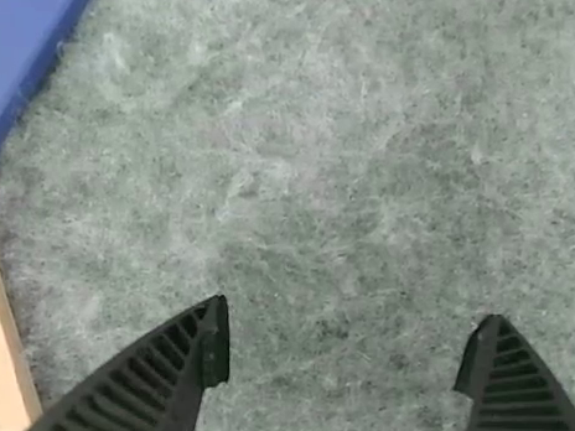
From where the camera is, is the spot at pixel column 532, row 32 the more distant one compared to the spot at pixel column 542, row 420? (yes/no) -> yes
If I drew a straight line from the spot at pixel column 532, row 32 to the spot at pixel column 15, row 304, how long would it be? -> The spot at pixel column 15, row 304 lies at a distance from the spot at pixel column 532, row 32 of about 17 cm.
I'd like the distance from the camera to the spot at pixel column 158, row 128. -> The z-distance from the camera to the spot at pixel column 158, row 128 is 16 cm.
From the camera, how far is the spot at pixel column 552, row 1? -> In camera coordinates, the spot at pixel column 552, row 1 has a depth of 17 cm.
depth from camera for the spot at pixel column 335, row 430 -> Looking through the camera, the spot at pixel column 335, row 430 is about 15 cm away.
From where this photo was taken, how far away is the spot at pixel column 15, row 304? -> Relative to the camera, the spot at pixel column 15, row 304 sits at a depth of 15 cm.
